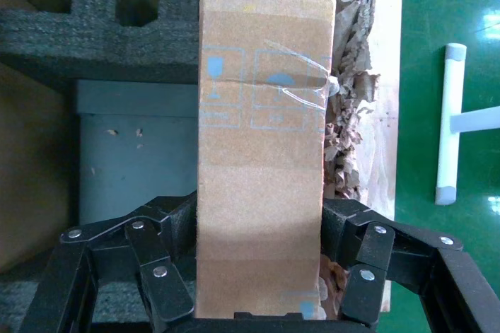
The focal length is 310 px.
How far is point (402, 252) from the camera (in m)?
0.104
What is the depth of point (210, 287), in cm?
12.7
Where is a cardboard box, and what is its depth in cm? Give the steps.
Position in the image: (265, 37)
Opposite edges: (199, 157), (322, 159)
Span in pixels = sqrt((322 - 199)**2 + (159 - 157)**2) = 123 px
Real span ~ 4.9 cm
Distance = focal length * real span / span in pixels = 310 * 4.9 / 123 = 12.3 cm
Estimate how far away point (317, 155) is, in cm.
12.5
